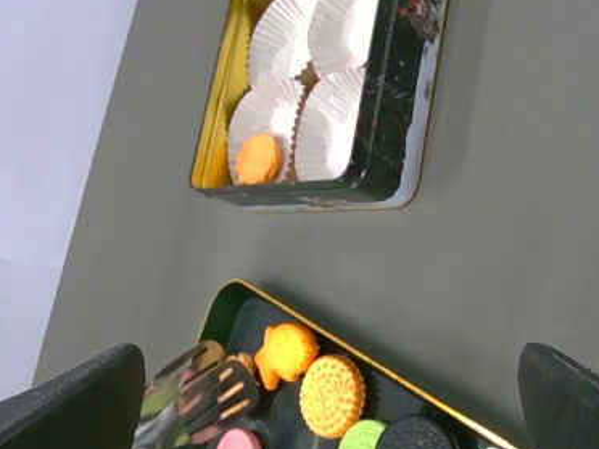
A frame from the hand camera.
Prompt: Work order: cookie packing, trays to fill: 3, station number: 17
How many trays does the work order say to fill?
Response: 3 trays

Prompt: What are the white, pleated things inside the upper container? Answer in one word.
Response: Liners

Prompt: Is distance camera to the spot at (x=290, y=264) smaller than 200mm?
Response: No.

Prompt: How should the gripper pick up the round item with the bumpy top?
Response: Gently, by its sides.

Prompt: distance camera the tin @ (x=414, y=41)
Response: I'd estimate 369mm.

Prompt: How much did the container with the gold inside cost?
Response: I can't tell its price from the photo.

